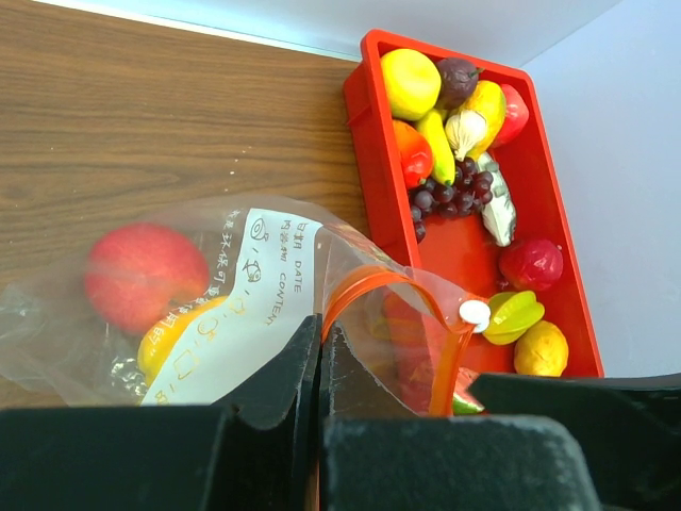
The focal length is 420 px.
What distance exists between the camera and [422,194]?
44.3 centimetres

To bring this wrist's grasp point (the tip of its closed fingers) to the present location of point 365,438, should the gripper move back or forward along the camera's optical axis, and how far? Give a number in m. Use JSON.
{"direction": "back", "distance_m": 0.116}

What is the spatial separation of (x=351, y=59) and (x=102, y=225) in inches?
13.87

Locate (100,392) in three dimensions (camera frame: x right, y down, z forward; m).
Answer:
(-0.167, 0.090, 0.277)

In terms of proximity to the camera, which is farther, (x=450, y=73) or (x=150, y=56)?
(x=450, y=73)

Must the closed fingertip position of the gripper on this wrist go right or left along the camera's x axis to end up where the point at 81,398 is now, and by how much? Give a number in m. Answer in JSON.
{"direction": "left", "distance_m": 0.170}

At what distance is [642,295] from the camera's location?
0.56 metres

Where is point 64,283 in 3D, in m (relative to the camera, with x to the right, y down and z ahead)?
(-0.204, 0.018, 0.295)

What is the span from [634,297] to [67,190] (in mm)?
668

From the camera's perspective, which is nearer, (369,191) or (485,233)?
(369,191)

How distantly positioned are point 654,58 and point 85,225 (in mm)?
666

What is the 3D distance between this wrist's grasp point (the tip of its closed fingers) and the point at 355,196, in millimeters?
330

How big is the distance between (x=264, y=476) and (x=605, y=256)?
66.0 cm

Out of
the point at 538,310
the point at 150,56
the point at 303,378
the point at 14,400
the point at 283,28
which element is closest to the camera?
the point at 303,378

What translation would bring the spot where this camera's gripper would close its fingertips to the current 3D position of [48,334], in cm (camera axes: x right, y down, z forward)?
(-19.8, 2.8, 13.4)

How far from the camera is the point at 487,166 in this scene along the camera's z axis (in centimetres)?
53.9

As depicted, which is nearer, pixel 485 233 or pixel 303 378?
pixel 303 378

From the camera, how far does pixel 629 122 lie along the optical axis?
549 millimetres

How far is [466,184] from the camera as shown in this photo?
0.48 metres

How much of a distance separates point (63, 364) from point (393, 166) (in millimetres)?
310

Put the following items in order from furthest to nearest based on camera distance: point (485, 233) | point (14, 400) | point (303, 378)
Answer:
1. point (485, 233)
2. point (14, 400)
3. point (303, 378)

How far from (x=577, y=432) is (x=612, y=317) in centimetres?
50.4

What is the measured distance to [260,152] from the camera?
1.346ft

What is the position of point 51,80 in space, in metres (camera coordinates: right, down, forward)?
(-0.233, -0.140, 0.323)

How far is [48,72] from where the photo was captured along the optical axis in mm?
322

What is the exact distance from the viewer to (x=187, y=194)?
364 mm

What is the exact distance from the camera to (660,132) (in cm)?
52.3
